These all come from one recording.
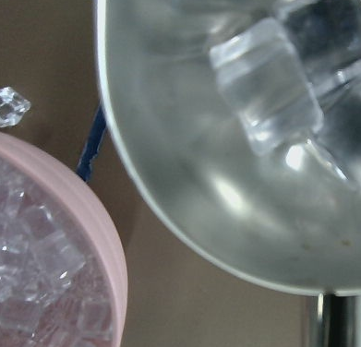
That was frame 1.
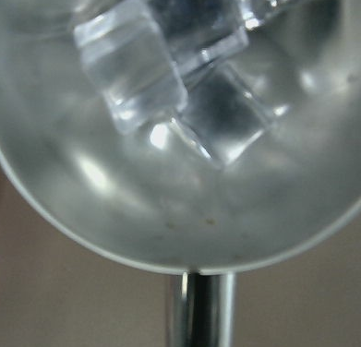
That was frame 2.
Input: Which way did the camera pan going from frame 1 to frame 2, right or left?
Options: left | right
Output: right
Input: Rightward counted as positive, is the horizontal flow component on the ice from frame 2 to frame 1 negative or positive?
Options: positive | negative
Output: positive
